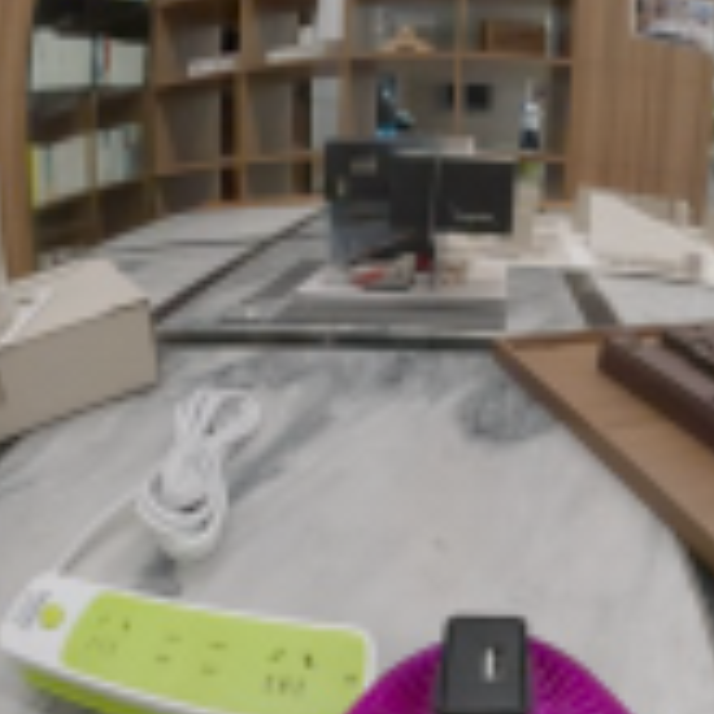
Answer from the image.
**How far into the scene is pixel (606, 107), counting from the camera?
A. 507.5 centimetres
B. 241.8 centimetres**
B

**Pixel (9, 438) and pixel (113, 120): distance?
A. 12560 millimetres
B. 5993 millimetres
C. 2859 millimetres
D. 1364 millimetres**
C

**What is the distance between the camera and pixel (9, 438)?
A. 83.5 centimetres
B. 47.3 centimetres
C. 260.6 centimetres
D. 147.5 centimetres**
B

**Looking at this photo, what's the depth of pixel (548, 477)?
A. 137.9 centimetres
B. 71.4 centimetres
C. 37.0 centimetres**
C

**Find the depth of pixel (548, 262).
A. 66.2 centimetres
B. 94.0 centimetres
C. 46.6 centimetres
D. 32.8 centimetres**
B

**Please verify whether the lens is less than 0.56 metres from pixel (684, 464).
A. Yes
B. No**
A

